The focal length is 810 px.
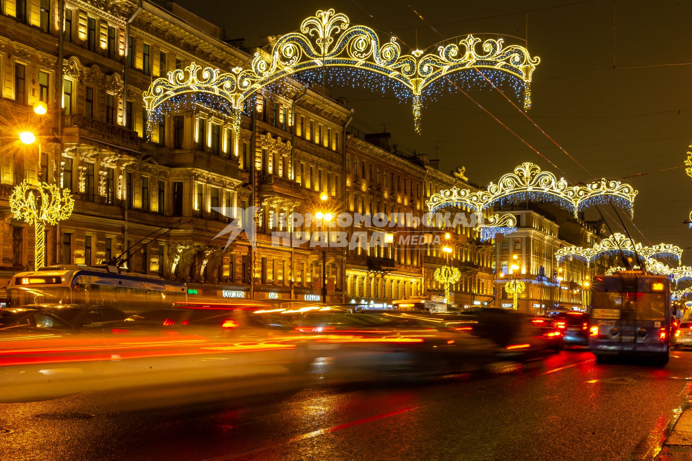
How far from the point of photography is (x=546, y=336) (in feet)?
84.3

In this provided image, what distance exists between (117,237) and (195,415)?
28.6 meters

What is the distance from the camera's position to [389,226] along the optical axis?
70.4 meters

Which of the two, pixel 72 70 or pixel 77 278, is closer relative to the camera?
pixel 77 278

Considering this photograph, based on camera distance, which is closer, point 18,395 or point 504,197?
point 18,395

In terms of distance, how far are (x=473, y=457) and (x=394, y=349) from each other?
28.5ft

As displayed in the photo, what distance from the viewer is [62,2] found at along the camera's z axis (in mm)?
34062

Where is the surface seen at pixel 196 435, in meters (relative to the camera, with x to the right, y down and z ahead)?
(-1.75, 2.39, 9.41)

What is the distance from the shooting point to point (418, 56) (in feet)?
53.7

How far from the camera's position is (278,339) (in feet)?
51.4

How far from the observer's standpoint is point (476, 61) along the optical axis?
631 inches

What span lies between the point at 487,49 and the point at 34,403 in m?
10.4

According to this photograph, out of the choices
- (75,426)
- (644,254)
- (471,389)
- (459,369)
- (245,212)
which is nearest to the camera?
(75,426)

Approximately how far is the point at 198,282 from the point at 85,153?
34.1 feet

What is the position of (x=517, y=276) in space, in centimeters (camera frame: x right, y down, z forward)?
(1284, 348, 6044)

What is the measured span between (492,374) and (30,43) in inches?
964

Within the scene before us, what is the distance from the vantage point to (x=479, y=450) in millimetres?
8742

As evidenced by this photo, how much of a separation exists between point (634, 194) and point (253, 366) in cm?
1882

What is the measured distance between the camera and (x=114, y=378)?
39.9ft

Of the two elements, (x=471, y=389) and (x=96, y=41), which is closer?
(x=471, y=389)

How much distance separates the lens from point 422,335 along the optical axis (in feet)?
59.3

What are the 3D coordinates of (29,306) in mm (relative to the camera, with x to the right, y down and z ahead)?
(-6790, 1627, 17266)

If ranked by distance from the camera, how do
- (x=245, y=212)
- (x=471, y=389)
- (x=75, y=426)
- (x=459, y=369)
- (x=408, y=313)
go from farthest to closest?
(x=245, y=212)
(x=408, y=313)
(x=459, y=369)
(x=471, y=389)
(x=75, y=426)
